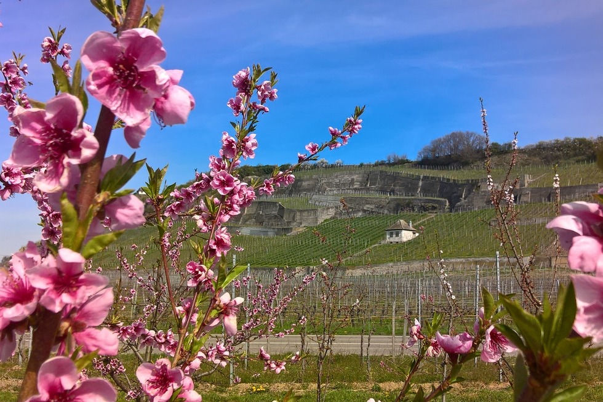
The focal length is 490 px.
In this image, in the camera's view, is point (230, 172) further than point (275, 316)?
No

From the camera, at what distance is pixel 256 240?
171ft

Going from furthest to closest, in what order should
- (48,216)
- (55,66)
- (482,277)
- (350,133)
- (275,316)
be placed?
(482,277) > (275,316) > (350,133) > (48,216) > (55,66)

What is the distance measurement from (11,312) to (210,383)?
9.26 m

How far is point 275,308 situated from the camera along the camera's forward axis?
5797 millimetres

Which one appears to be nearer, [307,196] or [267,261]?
[267,261]

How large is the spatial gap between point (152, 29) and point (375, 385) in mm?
9161

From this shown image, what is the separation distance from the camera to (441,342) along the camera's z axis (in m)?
1.23

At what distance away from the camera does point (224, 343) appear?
135 inches

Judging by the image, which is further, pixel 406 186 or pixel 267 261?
pixel 406 186

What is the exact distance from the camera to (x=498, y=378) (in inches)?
371

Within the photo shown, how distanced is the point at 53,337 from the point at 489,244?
38.5m

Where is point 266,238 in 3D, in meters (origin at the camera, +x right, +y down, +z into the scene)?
(-3.87, 4.10, 53.34)

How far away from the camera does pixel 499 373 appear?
368 inches

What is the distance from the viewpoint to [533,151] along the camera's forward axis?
77000 mm

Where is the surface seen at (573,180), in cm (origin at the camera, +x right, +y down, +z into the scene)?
(2904, -224, 5219)

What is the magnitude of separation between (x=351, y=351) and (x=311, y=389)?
4497 millimetres

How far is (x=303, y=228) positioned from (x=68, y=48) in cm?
5645

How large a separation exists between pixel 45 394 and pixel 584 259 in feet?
1.99

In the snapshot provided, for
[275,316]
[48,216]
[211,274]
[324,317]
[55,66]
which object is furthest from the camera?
[275,316]

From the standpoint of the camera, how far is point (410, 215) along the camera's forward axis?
56781 mm

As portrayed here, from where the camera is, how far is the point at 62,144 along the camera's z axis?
26.3 inches

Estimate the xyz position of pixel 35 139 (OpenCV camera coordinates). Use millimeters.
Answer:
(-367, -85, 672)
